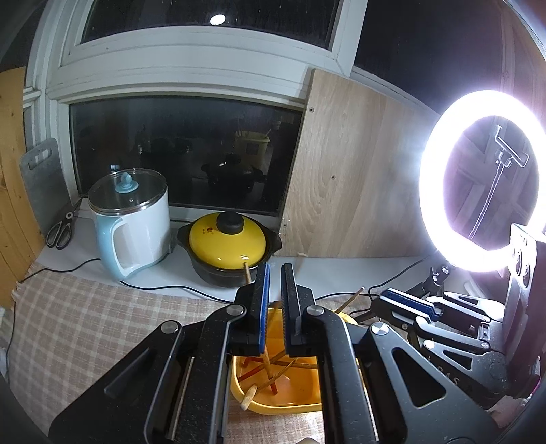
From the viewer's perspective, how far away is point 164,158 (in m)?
0.444

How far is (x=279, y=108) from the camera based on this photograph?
1.377 feet

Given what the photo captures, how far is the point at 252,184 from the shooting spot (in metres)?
0.522

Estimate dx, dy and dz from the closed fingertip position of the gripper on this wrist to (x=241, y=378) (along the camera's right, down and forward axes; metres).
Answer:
(-0.044, 0.187, 0.091)

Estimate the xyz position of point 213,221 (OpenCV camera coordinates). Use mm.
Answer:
(-109, 10, 372)

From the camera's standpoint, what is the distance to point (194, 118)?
0.404m

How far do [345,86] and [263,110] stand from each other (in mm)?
184

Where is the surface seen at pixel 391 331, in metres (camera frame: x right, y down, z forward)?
(0.044, 0.043, 0.061)

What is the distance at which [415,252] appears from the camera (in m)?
0.597

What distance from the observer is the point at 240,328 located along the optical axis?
72 millimetres

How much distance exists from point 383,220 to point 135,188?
1.862ft

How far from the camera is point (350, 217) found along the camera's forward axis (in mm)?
468

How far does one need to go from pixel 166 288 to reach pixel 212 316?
0.331 metres

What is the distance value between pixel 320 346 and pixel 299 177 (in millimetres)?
363

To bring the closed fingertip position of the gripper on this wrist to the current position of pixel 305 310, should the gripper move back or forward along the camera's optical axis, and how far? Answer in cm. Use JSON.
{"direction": "back", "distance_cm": 5.3}

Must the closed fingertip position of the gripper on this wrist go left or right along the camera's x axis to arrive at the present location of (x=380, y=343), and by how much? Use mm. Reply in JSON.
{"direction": "right", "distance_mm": 37}

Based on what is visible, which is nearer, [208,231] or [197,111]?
[208,231]

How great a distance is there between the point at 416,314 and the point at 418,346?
0.031 meters

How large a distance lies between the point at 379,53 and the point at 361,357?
572 mm

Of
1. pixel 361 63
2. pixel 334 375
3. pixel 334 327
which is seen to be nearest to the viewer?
pixel 334 375

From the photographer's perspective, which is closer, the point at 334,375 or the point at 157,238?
the point at 334,375

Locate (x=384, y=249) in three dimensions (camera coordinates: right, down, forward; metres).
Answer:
(0.322, 0.096, 0.547)

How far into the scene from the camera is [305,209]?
43.9 cm

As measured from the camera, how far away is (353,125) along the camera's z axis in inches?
14.53

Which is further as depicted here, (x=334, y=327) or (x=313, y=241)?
(x=313, y=241)

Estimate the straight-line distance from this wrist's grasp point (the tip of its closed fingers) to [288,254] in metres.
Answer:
0.366

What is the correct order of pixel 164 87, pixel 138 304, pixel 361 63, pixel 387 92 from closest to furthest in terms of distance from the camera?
pixel 138 304, pixel 164 87, pixel 361 63, pixel 387 92
